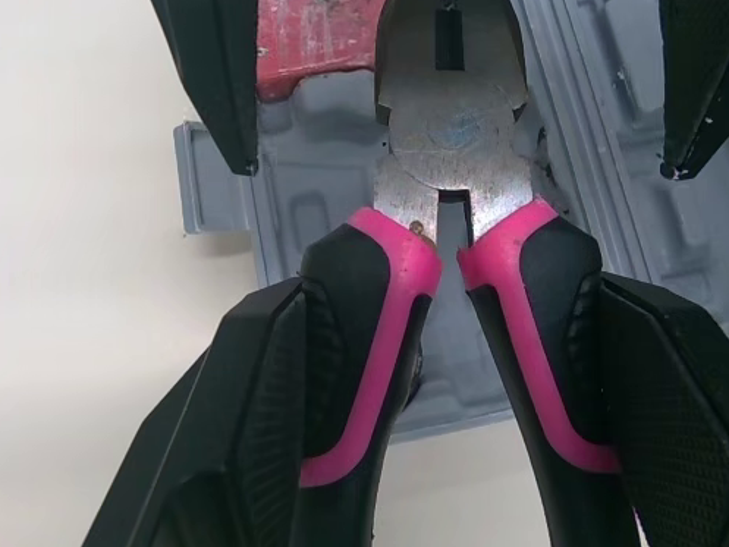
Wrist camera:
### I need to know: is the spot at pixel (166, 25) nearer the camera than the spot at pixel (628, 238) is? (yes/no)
yes

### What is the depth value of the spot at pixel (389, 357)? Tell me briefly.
Depth: 8.4 cm.

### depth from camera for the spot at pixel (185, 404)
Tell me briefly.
6.6 cm.

